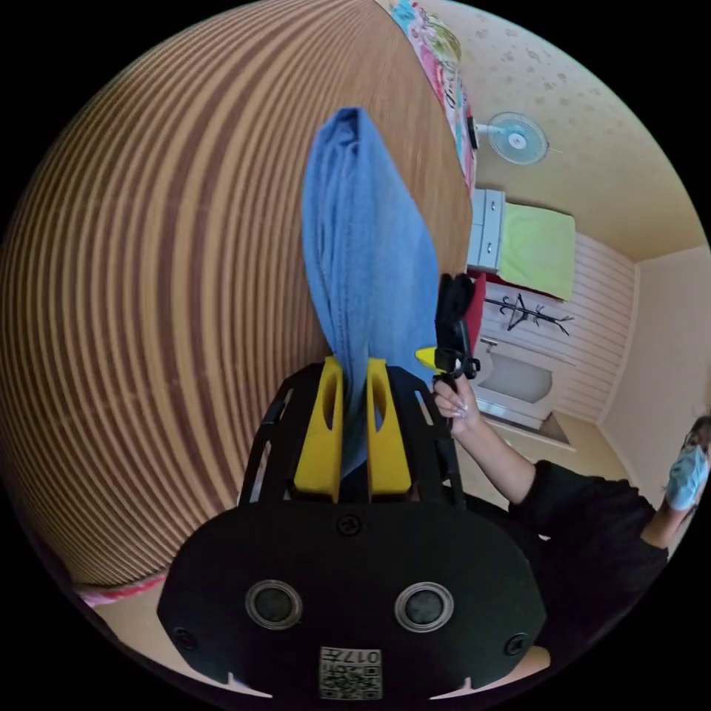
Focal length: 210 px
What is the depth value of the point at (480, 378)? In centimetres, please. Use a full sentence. In this image, the depth of the point at (480, 378) is roughly 245.8 centimetres.
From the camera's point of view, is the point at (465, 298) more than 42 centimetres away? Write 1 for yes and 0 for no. 1
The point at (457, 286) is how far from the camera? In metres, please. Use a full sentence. In this image, the depth of the point at (457, 286) is roughly 0.644 metres.
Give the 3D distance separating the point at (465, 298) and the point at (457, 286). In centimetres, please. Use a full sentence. The vector from the point at (465, 298) to the point at (457, 286) has a length of 5.1 centimetres.
